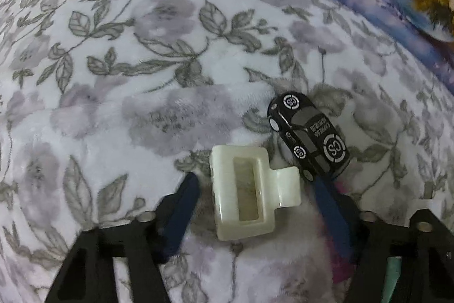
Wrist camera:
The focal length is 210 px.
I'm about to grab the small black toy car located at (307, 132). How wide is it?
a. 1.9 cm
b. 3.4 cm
b. 3.4 cm
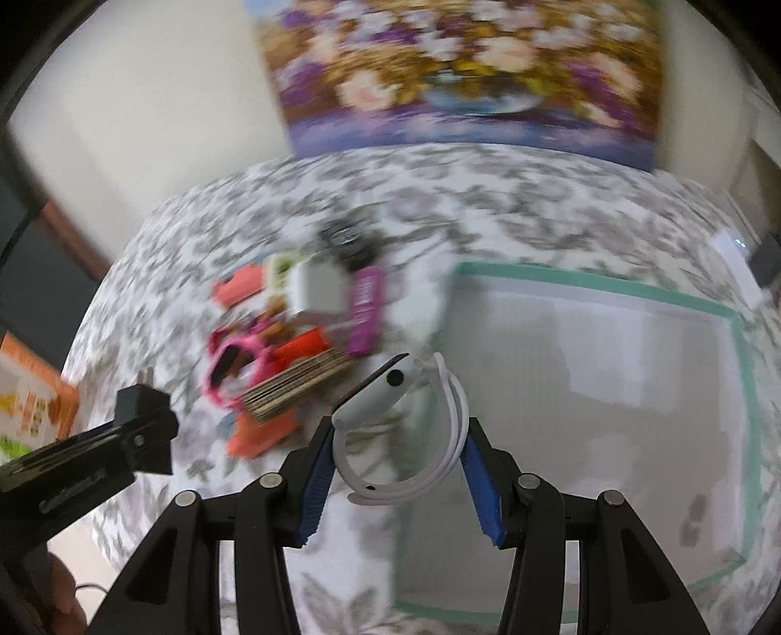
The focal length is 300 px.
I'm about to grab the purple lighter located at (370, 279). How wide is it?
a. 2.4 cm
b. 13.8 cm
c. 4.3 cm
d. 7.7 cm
a. 2.4 cm
